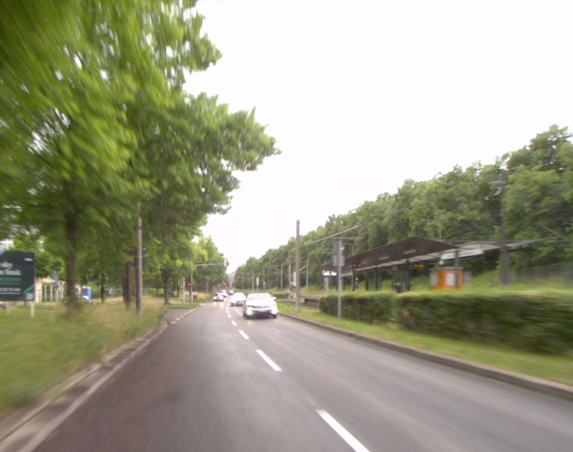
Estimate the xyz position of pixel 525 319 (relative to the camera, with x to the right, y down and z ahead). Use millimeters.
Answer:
(5135, 2191, 10430)

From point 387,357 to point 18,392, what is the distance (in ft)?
27.1

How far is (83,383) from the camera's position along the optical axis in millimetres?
6276

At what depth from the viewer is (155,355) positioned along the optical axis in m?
10.6

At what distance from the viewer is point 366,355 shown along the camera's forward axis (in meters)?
10.5

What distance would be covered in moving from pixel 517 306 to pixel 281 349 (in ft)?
18.1

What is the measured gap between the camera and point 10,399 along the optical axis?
3784mm

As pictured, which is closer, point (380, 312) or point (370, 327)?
point (370, 327)

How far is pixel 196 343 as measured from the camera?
12957 millimetres

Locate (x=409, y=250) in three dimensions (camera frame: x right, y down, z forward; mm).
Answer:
(6949, 1688, 27077)

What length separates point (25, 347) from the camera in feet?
20.2

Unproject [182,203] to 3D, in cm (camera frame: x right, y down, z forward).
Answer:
(-288, -61, 1124)

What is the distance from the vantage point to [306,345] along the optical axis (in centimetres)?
1241

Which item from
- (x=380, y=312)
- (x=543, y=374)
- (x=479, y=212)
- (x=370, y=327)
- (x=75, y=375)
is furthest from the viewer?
(x=479, y=212)

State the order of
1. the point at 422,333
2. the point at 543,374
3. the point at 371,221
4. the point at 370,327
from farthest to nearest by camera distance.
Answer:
the point at 371,221
the point at 370,327
the point at 422,333
the point at 543,374

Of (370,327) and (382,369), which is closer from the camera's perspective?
(382,369)

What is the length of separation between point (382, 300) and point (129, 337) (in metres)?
10.2

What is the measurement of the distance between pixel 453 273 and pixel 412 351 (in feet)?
62.2

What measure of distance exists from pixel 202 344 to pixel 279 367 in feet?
16.1

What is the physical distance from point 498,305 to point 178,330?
40.5 feet

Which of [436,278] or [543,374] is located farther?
[436,278]

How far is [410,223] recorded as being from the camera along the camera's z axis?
7739cm

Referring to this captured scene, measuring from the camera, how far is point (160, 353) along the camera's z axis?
431 inches
